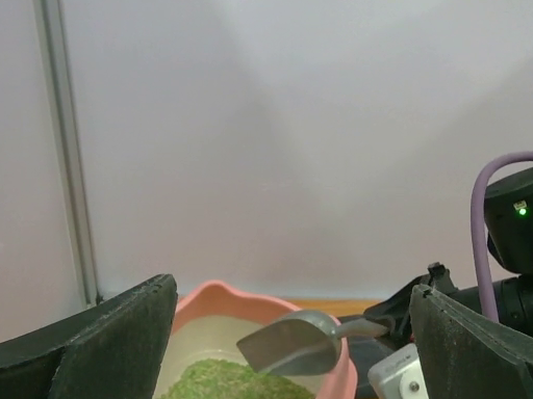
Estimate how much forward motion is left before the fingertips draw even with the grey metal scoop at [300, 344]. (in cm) About 12.7 centimeters along the axis.
